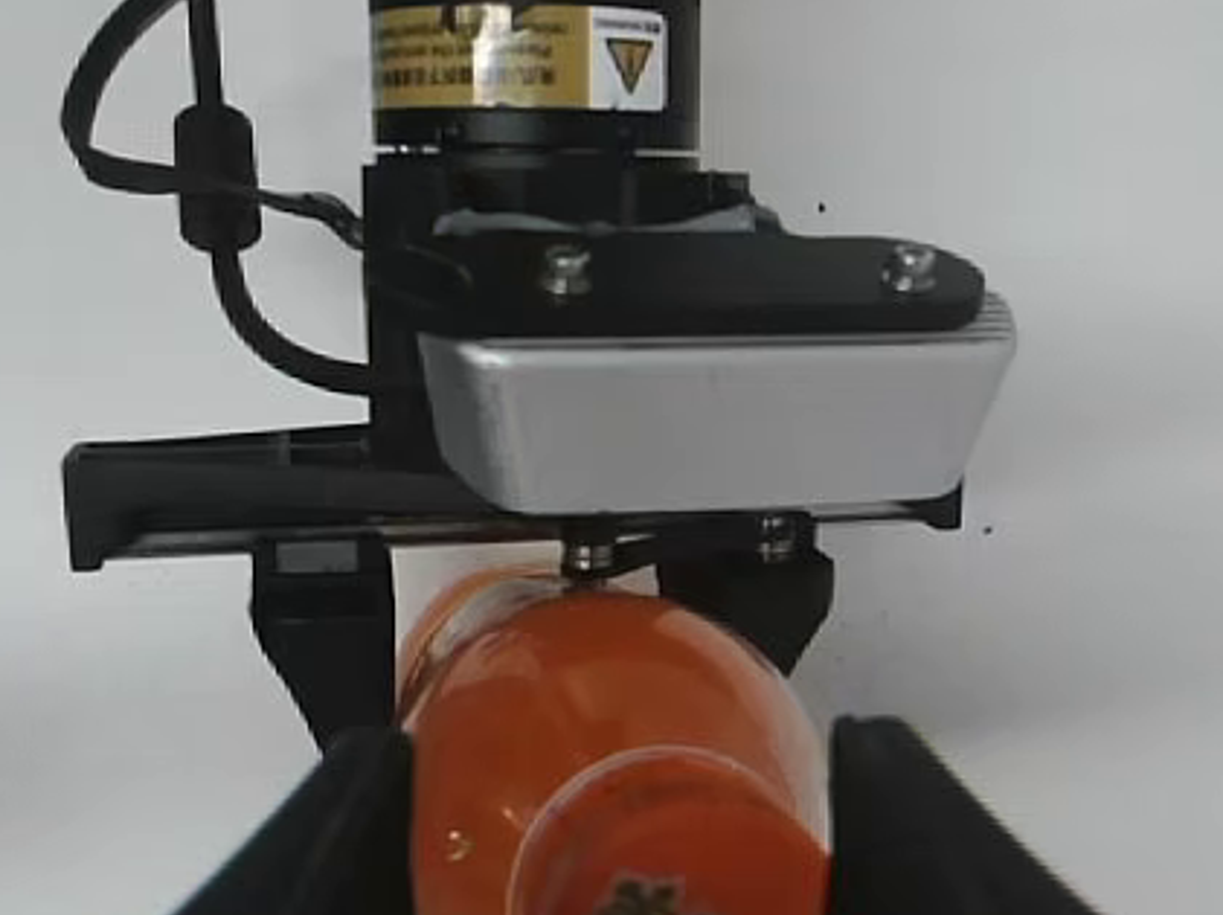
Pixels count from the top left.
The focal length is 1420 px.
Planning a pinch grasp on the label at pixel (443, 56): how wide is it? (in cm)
1.3 centimetres.
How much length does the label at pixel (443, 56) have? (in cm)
4.7 centimetres.
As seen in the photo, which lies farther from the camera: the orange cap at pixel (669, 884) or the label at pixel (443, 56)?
The label.
